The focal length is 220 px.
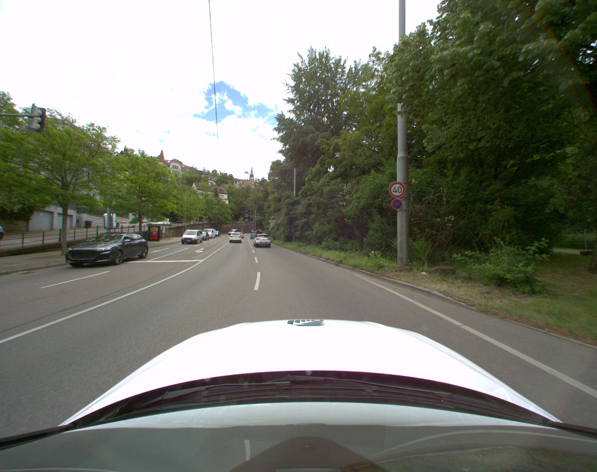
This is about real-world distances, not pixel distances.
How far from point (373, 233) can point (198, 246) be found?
22.6 m

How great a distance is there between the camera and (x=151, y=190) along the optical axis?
895 inches

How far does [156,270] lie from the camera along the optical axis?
10264mm

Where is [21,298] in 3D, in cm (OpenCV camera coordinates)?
(-754, 169, 599)

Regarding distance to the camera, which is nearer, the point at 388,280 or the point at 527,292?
the point at 527,292

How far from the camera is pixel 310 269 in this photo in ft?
32.7

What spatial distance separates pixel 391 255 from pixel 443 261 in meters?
2.23

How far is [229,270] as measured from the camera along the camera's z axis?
32.5 feet

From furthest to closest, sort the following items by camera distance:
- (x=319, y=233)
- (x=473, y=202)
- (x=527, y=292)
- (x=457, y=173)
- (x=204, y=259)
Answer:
(x=319, y=233) → (x=204, y=259) → (x=457, y=173) → (x=473, y=202) → (x=527, y=292)

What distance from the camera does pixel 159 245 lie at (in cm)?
2540

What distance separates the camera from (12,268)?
1022 centimetres

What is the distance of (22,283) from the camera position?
25.9 ft

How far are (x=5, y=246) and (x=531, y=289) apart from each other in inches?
1111

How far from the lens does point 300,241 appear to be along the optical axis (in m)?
25.0

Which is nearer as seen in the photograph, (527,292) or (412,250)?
(527,292)

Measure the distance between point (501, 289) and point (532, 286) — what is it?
53 cm

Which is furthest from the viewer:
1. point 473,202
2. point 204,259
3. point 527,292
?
point 204,259

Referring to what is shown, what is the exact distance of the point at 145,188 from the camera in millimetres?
22645

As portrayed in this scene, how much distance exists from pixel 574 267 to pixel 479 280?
5355 mm

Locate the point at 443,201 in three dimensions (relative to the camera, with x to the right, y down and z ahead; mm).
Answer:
(7070, -1656, 11238)

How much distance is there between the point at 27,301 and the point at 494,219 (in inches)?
582

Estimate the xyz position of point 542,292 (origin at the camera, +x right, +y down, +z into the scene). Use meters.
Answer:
(5.38, 1.29, 5.01)

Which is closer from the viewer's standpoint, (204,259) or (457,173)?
(457,173)
